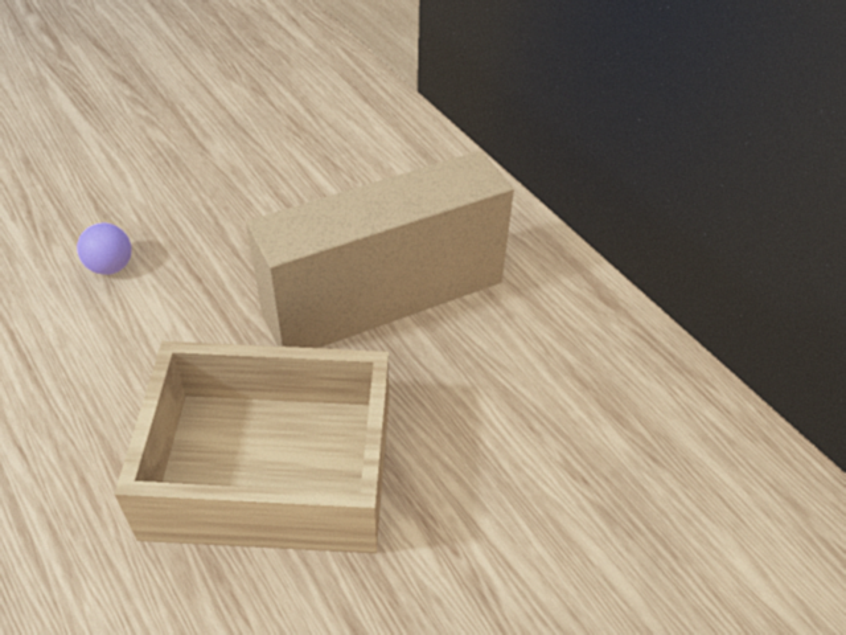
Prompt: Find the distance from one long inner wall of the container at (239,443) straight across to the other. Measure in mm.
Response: 95 mm

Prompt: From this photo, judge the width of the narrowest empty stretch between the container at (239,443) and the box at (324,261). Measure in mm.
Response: 33 mm

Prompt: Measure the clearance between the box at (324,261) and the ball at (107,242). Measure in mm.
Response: 114 mm

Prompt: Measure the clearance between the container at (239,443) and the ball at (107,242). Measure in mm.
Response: 123 mm

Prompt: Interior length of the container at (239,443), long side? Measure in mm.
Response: 131 mm

